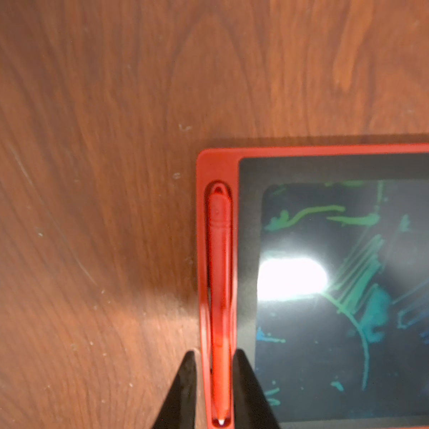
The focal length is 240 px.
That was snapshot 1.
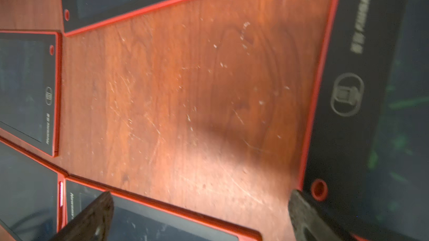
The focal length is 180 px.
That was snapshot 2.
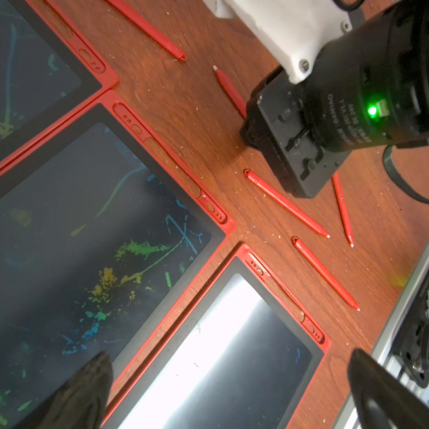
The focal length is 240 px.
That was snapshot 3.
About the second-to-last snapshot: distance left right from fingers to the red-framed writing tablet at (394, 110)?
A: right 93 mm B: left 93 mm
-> A
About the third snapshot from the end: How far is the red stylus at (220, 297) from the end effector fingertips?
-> 22 mm
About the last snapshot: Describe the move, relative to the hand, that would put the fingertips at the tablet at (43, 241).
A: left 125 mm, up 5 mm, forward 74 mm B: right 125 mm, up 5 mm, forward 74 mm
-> A
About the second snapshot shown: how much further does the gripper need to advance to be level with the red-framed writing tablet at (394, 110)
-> 14 mm
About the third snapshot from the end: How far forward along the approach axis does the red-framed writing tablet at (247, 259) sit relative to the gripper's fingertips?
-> 19 mm
